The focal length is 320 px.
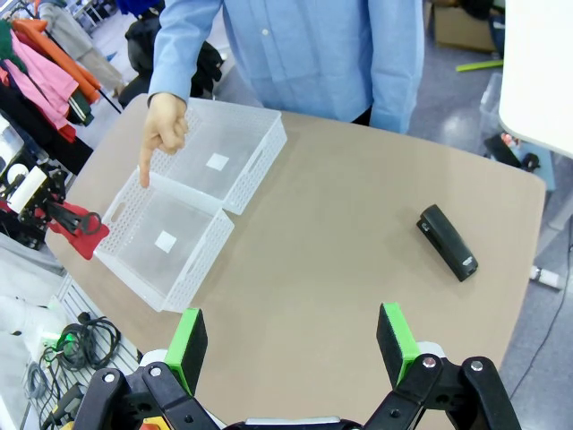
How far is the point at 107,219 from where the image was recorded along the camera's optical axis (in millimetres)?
654

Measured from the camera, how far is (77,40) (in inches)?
81.61

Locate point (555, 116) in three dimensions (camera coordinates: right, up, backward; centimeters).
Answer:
(55.3, 21.3, -47.8)

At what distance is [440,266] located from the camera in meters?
0.454

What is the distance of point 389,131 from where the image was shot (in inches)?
24.54

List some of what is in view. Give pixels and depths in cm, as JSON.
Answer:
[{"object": "stapler", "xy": [448, 243], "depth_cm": 42.2}]

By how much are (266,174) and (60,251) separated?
67.0 cm

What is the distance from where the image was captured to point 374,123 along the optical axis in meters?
0.631

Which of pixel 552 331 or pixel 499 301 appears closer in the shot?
pixel 499 301

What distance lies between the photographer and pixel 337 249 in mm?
524

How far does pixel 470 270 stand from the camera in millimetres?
406

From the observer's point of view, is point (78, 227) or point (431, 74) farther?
point (431, 74)

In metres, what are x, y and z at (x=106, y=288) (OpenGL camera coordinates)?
(-0.420, -0.156, -0.665)

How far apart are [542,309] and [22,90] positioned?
2.711 m

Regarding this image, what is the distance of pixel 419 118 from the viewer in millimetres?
1658

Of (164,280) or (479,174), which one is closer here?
(479,174)

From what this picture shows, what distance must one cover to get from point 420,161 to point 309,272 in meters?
0.276

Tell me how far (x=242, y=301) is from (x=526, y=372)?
3.955ft
